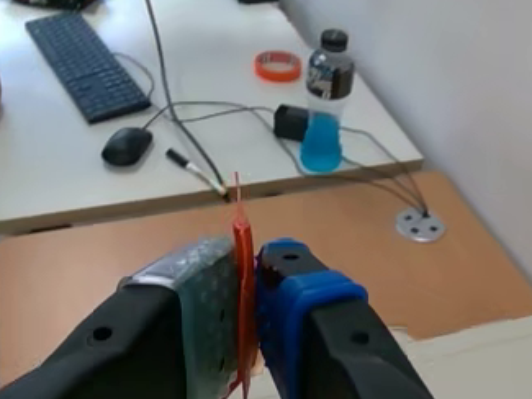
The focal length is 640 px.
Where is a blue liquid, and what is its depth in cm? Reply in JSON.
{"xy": [323, 151], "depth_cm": 104.2}
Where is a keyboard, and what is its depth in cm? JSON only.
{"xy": [103, 94], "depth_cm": 114.0}
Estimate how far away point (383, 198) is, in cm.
102.5
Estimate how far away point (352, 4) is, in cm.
130.8
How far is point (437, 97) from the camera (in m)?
1.07
